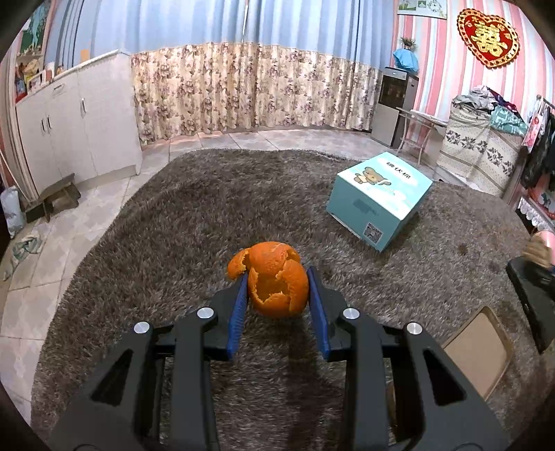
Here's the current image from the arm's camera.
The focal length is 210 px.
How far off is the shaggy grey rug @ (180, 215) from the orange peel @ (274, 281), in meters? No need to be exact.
0.13 m.
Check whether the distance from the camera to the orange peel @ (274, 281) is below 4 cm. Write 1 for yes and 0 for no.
0
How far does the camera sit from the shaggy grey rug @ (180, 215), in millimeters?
189 mm.
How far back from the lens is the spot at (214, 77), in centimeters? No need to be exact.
158 cm.
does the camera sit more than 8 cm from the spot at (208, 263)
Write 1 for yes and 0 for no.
1
